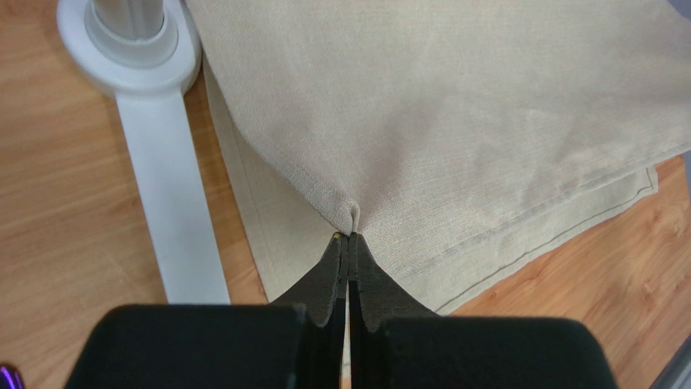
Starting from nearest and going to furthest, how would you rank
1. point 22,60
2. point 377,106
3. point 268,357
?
1. point 268,357
2. point 22,60
3. point 377,106

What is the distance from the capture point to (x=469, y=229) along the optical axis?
0.733 feet

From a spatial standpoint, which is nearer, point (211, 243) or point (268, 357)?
point (268, 357)

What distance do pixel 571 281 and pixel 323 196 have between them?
338 mm

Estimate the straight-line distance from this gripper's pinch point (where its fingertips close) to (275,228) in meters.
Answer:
0.083

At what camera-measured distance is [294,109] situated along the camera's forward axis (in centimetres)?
20.4

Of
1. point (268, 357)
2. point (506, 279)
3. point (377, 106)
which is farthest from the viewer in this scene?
point (506, 279)

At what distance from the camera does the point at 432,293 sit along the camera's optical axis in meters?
0.277

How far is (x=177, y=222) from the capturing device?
17.5 centimetres

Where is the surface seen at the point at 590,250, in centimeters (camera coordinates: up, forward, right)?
(-5.9, 38.6, 26.7)

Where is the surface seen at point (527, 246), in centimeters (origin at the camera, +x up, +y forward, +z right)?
(-4.6, 33.2, 16.8)

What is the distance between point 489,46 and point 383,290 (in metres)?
0.275

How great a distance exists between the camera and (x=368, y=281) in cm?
9.2

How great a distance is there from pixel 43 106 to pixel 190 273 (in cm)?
10.5

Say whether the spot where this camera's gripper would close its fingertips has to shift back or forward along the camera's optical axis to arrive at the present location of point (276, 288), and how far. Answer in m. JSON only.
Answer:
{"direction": "forward", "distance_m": 0.070}

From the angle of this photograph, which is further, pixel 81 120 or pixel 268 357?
pixel 81 120

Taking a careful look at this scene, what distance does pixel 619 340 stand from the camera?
1.372ft

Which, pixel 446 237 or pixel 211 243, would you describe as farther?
pixel 446 237

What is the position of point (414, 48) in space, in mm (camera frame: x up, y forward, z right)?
(109, 256, 47)

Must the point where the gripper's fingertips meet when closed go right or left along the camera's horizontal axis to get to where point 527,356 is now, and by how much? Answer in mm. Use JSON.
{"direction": "right", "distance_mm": 16}

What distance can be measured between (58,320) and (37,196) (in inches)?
2.38

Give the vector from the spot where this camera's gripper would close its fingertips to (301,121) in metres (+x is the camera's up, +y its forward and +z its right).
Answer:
(0.063, 0.054, -0.028)

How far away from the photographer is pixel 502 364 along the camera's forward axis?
0.030m

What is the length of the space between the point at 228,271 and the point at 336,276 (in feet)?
0.432

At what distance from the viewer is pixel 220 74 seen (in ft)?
0.615

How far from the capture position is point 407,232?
19.7 cm

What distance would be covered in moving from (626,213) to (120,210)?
1.684 feet
